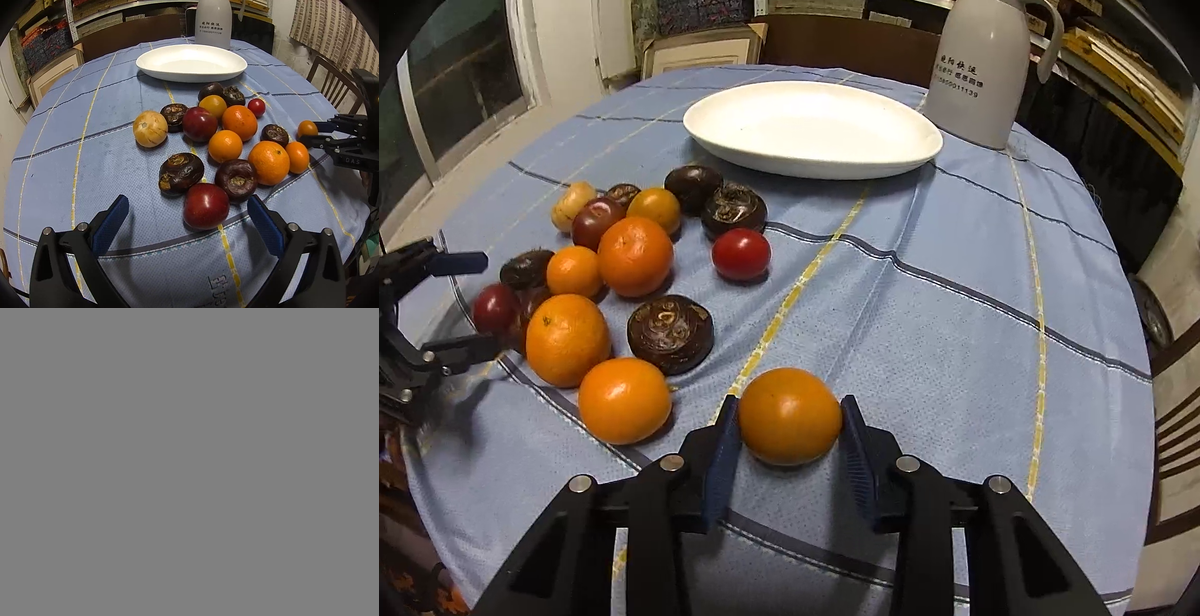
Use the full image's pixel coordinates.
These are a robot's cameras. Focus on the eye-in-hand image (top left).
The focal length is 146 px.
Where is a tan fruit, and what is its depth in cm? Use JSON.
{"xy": [150, 129], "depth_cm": 15.0}
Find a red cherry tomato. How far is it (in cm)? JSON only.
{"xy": [256, 107], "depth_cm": 18.9}
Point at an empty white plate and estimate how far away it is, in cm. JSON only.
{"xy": [192, 62], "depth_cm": 32.0}
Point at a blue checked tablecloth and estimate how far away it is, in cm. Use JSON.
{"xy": [94, 165], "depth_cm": 15.7}
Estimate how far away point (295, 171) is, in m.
0.137
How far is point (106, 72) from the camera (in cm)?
33.0
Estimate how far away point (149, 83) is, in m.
0.263
